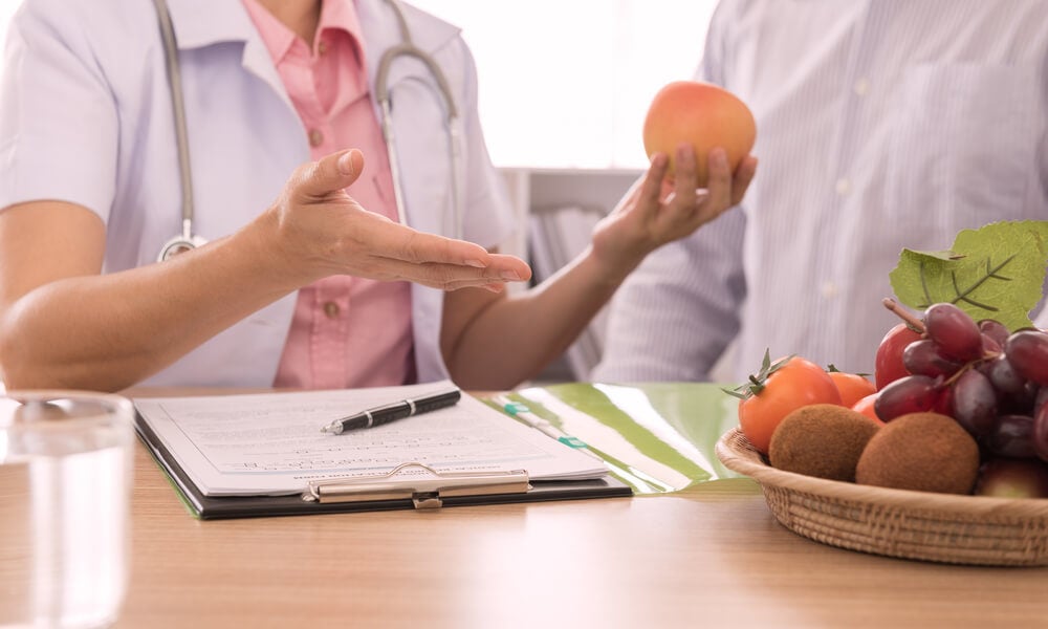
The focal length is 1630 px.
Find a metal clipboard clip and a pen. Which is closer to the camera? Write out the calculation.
Metal clipboard clip: at (417, 486), depth ~ 83.2 cm
Pen: at (393, 412), depth ~ 96.7 cm
Depths: 83.2 < 96.7
Closer: metal clipboard clip
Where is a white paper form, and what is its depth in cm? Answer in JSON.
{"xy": [310, 453], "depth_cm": 88.8}
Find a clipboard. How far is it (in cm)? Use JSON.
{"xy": [374, 492], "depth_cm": 82.3}
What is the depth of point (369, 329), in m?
1.285
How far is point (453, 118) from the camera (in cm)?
135.1
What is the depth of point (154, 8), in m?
1.206
